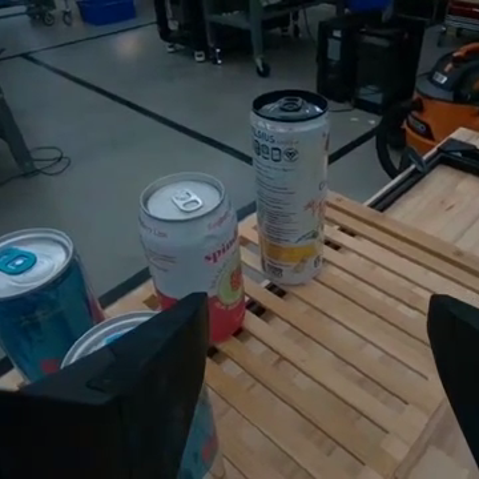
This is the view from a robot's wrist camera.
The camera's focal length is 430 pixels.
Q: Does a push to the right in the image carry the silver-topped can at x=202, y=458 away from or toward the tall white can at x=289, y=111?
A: Toward.
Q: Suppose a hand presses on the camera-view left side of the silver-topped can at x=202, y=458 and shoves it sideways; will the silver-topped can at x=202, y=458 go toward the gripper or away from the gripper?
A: Toward the gripper.
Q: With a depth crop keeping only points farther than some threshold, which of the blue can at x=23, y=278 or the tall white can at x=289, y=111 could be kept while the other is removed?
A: The tall white can.
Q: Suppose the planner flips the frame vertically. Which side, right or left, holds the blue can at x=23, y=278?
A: Left.
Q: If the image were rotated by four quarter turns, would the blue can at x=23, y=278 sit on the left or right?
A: Left.
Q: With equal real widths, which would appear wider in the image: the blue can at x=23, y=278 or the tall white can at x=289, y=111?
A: The blue can.
